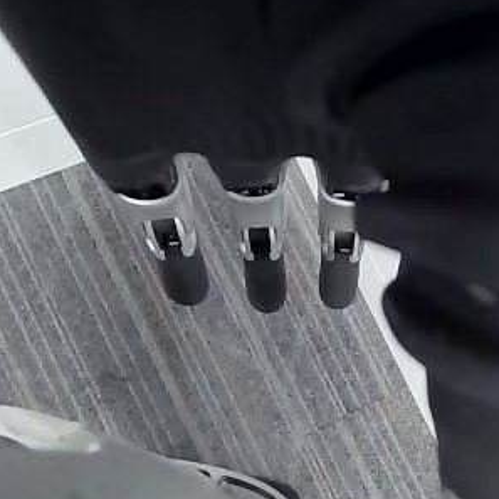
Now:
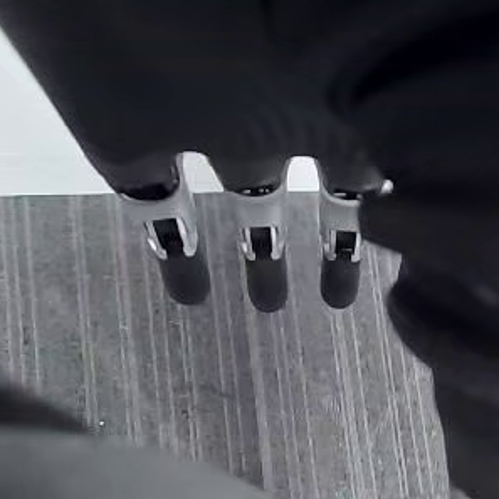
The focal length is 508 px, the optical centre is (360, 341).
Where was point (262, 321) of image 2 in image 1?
[140, 294]
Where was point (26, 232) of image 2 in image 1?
out of view
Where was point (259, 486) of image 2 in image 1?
[193, 453]
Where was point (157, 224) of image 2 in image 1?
on the gripper
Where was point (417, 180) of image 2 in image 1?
on the gripper
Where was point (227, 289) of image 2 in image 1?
[92, 274]
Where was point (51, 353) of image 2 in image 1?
out of view
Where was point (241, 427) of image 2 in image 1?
[154, 404]
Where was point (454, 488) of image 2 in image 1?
on the gripper
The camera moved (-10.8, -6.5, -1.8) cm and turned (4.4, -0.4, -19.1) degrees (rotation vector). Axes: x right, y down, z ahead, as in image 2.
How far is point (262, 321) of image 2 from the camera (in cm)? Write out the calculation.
In image 1: (140, 294)
Lens distortion: small
Without the rotation = (140, 294) rotated by (-4.4, 0.4, 19.1) degrees = (167, 265)
Disparity in x = 167 − 262 = -95 px
Pixels from centre = 167 − 360 = -193 px
Depth = (focal length × move right − pixels from centre × move ahead) / disparity = (508 × (-10.8) − (-193) × (-1.8)) / (-95) = (-5486.4 − 347.4) / (-95) = -5833.8 / (-95) = 61.4 cm
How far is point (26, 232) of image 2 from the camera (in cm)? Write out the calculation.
In image 1: out of view, so can't triangulate
Depth ≈ 57.1 cm
